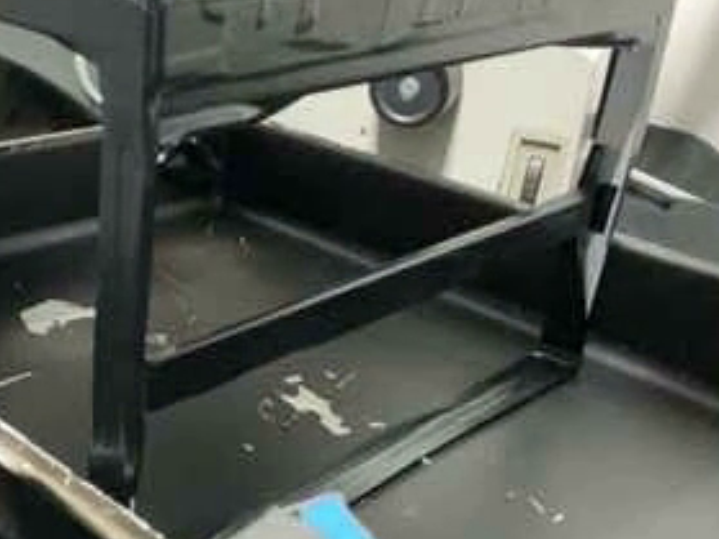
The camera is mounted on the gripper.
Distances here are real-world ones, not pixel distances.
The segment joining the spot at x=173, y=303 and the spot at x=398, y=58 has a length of 192 millimetres.
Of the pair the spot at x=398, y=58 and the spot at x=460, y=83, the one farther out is the spot at x=460, y=83.
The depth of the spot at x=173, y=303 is 454 millimetres.
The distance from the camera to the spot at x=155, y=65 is 225 millimetres.
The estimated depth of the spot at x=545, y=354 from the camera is 446 millimetres.
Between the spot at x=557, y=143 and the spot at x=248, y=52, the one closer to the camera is the spot at x=248, y=52.
